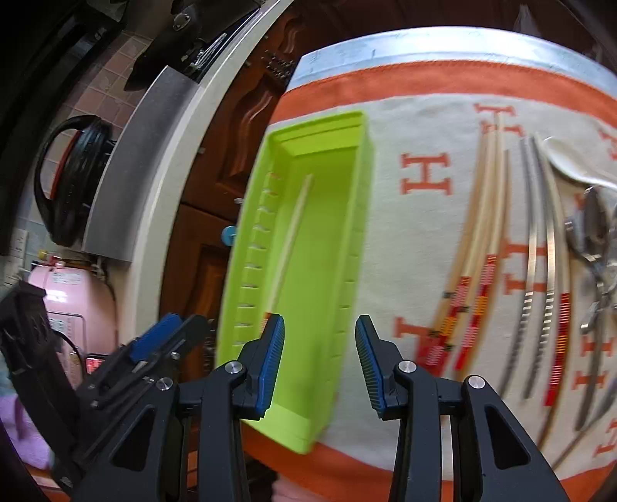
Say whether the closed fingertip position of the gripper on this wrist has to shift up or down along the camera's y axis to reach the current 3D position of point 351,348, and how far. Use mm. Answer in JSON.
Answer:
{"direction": "down", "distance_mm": 35}

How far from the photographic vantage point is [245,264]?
22.8 centimetres

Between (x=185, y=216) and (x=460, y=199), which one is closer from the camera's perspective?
(x=460, y=199)

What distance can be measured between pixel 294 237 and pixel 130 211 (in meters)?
0.27

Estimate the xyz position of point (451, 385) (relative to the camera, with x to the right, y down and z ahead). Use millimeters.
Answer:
(48, 44, 68)

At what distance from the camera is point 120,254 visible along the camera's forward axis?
260 millimetres

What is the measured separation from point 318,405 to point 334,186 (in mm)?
197

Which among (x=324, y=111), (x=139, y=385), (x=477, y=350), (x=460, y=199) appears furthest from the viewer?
(x=324, y=111)

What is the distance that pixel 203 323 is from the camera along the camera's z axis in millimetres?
154

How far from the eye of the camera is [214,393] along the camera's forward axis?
6.2 centimetres

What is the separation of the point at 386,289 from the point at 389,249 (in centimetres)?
3.4

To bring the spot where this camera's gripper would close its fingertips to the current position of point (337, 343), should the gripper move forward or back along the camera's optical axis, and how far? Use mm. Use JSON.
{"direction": "forward", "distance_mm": 46}

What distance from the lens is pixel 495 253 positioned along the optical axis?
14.4 cm

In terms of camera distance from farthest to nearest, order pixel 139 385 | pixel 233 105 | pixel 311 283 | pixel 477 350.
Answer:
pixel 233 105 → pixel 311 283 → pixel 477 350 → pixel 139 385

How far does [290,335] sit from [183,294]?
222 millimetres

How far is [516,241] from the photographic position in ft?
0.45

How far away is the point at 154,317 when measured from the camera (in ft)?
0.89

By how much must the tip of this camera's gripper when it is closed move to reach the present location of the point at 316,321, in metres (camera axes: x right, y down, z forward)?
(-0.004, 0.015, 0.083)

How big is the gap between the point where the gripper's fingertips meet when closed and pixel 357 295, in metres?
0.08

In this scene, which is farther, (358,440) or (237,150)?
(237,150)

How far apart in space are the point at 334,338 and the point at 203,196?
0.32m

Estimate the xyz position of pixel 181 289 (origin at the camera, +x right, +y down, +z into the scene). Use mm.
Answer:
(-220, 39, 332)

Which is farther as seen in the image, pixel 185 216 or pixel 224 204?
pixel 224 204

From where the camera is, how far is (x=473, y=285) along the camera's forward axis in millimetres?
150

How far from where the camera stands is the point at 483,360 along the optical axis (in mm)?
136

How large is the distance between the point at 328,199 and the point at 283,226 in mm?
58

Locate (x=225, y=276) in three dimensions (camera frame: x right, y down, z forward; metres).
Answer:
(-0.172, 0.021, 0.413)
